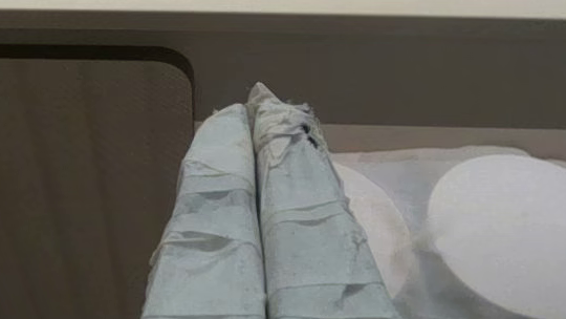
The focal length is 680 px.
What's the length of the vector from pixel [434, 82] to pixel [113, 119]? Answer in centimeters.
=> Around 21.7 centimeters, point to point.
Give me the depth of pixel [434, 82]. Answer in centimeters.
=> Its depth is about 45.1 centimeters.
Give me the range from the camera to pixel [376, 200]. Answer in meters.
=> I'd estimate 0.833 meters.
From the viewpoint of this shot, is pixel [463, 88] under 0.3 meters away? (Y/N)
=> N
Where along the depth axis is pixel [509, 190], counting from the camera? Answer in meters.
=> That's 0.847 meters.
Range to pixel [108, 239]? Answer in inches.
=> Looks like 22.1 inches.
